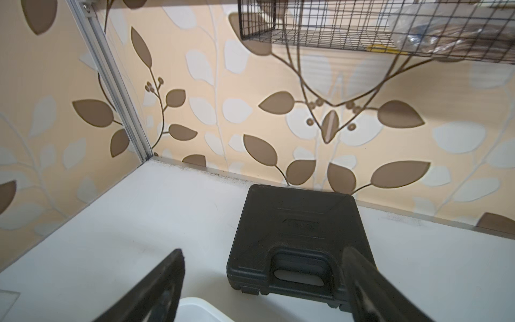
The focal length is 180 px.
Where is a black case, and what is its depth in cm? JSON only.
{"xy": [297, 226], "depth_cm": 32.7}
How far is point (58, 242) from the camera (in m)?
0.391
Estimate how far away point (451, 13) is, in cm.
14.8
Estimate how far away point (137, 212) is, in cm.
45.1
